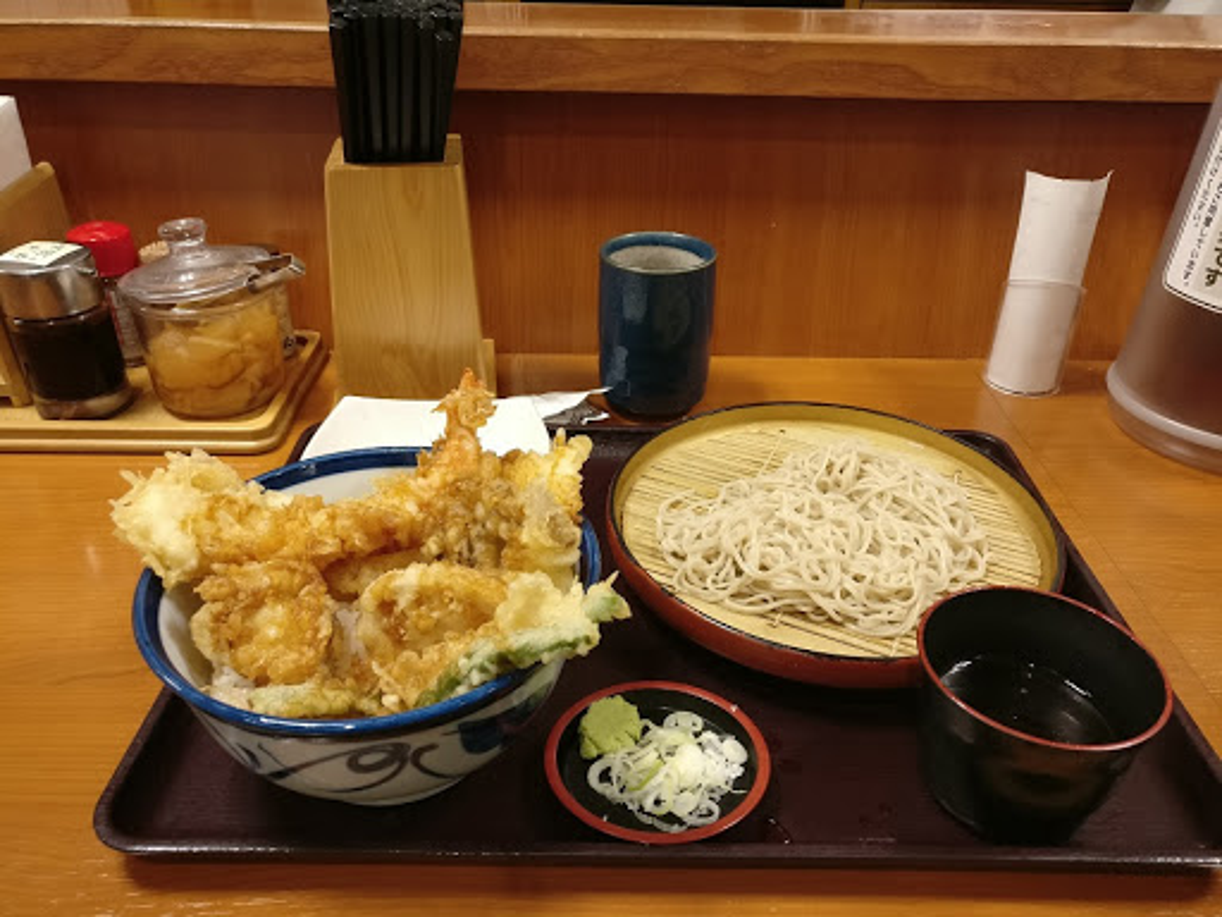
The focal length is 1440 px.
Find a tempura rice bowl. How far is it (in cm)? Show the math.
Position in the image: (349, 741)
Edges: (134, 612), (511, 741)
Size in pixels = √((511 - 134)² + (741 - 612)²) = 398 px
Physical size ≈ 13.2 cm
Distance = focal length × physical size / size in pixels = 1440 × 13.2 / 398 = 47.8 cm
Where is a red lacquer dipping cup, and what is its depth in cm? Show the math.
Position in the image: (1032, 710)
Edges: (1032, 591), (1032, 841)
Size in pixels = 841 - 591 = 250 px
Physical size ≈ 9.0 cm
Distance = focal length × physical size / size in pixels = 1440 × 9.0 / 250 = 51.8 cm
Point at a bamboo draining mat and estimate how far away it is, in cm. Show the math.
Position in the image: (805, 431)
Edges: (624, 478), (1053, 531)
Size in pixels = √((1053 - 624)² + (531 - 478)²) = 432 px
Physical size ≈ 20.8 cm
Distance = focal length × physical size / size in pixels = 1440 × 20.8 / 432 = 69.3 cm
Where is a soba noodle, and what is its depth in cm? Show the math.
Position in the image: (826, 540)
Edges: (659, 543), (984, 538)
Size in pixels = √((984 - 659)² + (543 - 538)²) = 325 px
Physical size ≈ 14.4 cm
Distance = focal length × physical size / size in pixels = 1440 × 14.4 / 325 = 63.8 cm
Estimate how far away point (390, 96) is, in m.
0.680
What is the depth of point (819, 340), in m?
0.861
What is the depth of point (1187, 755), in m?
0.536
